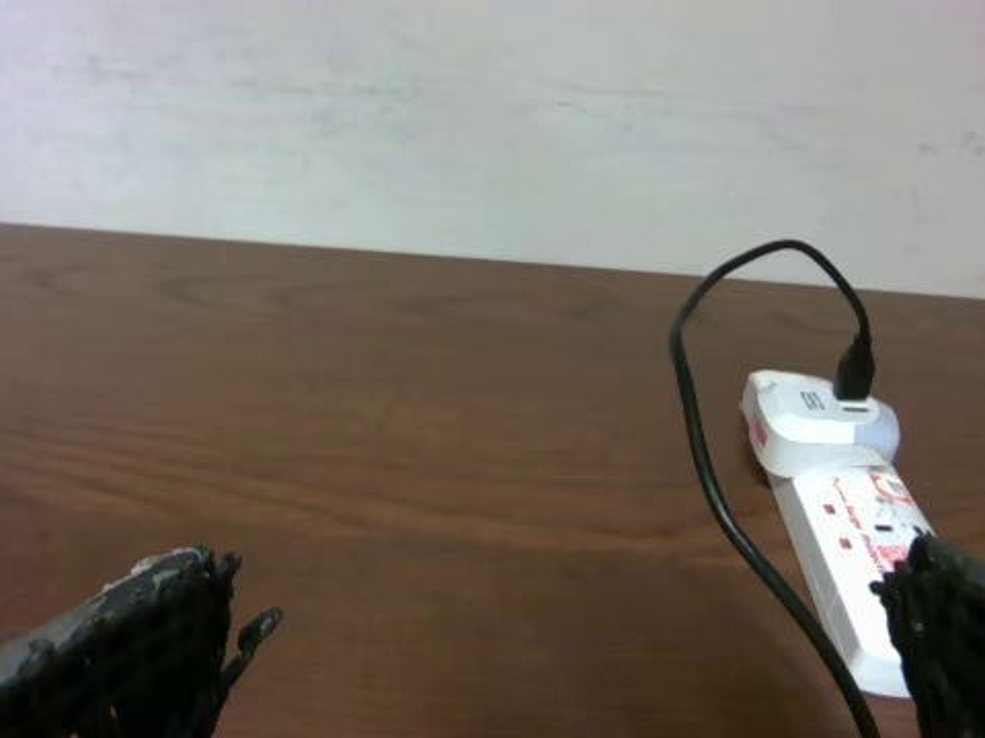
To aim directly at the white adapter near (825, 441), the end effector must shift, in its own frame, down.
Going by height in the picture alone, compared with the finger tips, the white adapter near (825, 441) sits higher.
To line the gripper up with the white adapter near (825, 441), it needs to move 5.4in to the right.
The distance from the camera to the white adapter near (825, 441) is 12.9in.
